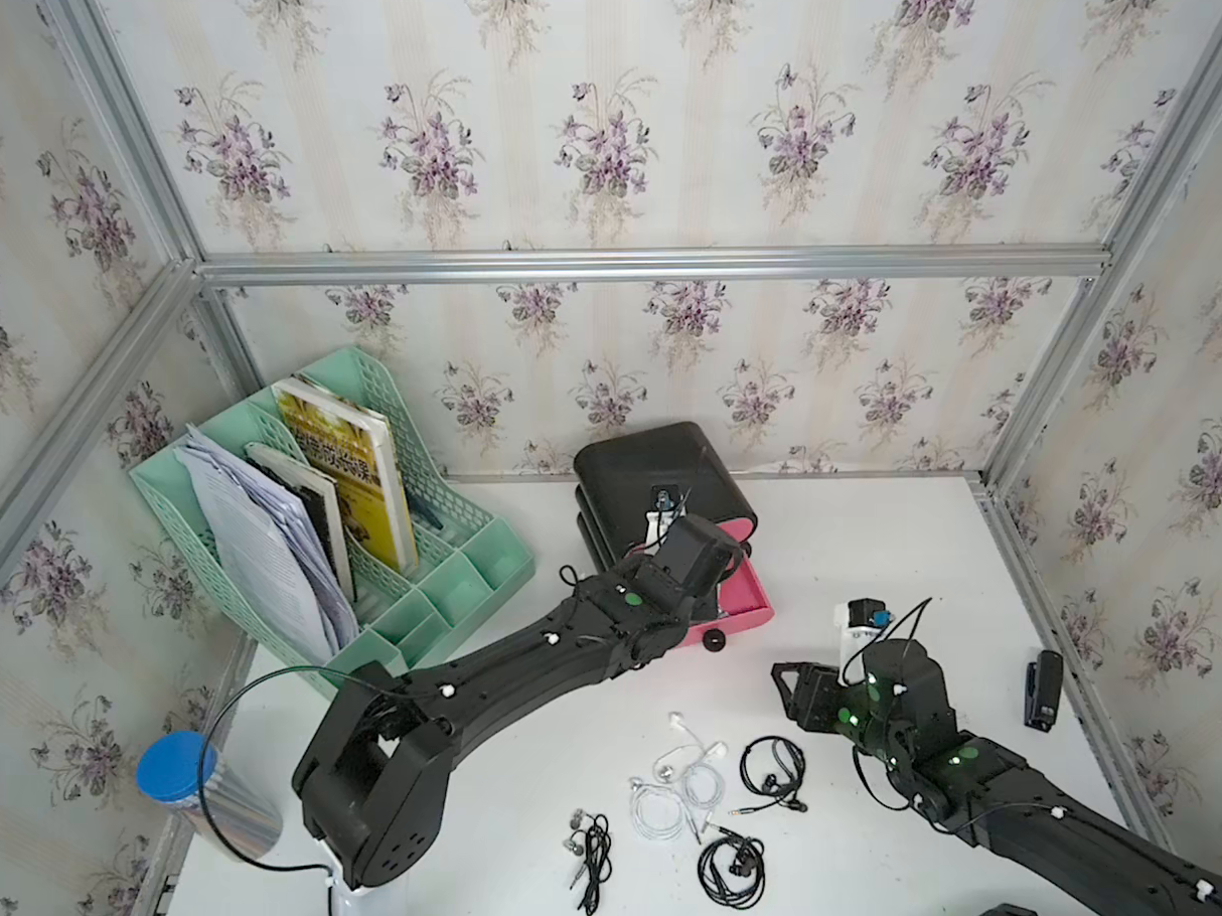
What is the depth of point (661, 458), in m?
1.023
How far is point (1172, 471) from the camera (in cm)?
89.7
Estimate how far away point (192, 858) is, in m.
0.847
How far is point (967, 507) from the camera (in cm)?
121.1
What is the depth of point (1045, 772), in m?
0.929
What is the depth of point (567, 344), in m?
1.087
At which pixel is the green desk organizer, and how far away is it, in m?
(307, 499), 0.929 m
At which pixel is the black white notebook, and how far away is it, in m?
(323, 494), 0.924 m
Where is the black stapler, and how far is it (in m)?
(1043, 676), 0.956 m
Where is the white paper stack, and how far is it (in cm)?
(266, 532), 77.6 cm
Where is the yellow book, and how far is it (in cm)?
(354, 445), 92.8 cm
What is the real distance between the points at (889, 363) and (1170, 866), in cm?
80.6
